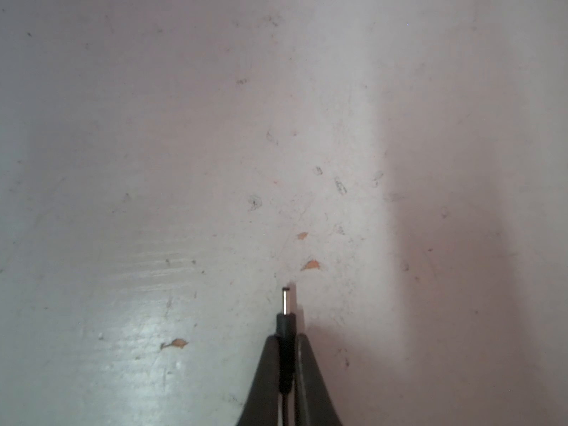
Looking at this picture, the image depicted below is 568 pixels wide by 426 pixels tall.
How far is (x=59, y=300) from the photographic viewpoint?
99 millimetres

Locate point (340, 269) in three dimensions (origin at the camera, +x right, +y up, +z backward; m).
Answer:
(0.024, -0.023, -0.103)

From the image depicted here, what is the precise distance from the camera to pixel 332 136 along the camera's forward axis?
0.11m

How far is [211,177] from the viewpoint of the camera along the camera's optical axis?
10.6 cm

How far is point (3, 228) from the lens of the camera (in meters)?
0.10

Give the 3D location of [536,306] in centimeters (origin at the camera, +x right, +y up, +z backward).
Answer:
(11.0, -3.8, -10.4)

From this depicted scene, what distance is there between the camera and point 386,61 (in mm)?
114

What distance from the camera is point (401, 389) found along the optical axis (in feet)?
0.32

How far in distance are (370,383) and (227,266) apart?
0.246ft

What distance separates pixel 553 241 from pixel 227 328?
0.15 metres

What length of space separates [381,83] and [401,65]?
1.4 centimetres

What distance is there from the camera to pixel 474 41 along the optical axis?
117mm

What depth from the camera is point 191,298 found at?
10.0 centimetres

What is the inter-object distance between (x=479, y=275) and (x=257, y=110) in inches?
4.75
